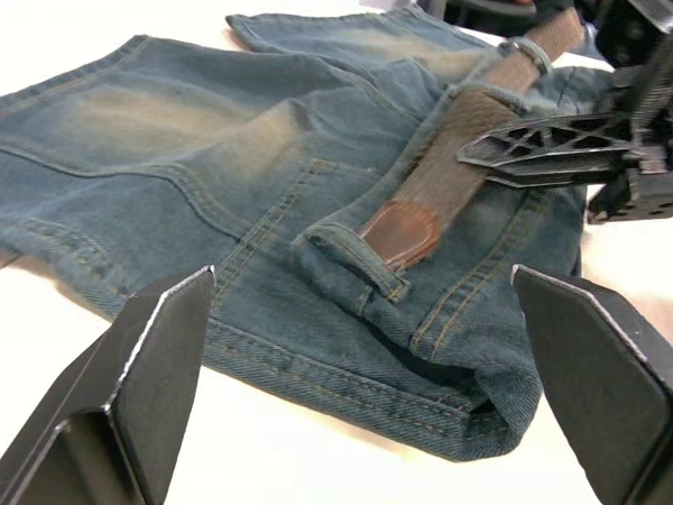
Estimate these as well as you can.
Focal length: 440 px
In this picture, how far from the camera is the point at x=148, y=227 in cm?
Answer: Estimated at 21.6 cm.
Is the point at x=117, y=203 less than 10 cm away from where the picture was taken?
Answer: Nope
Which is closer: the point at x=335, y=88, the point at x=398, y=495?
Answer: The point at x=398, y=495 is closer.
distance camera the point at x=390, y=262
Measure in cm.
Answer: 19.9 cm, roughly.
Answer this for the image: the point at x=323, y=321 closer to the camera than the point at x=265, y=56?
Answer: Yep
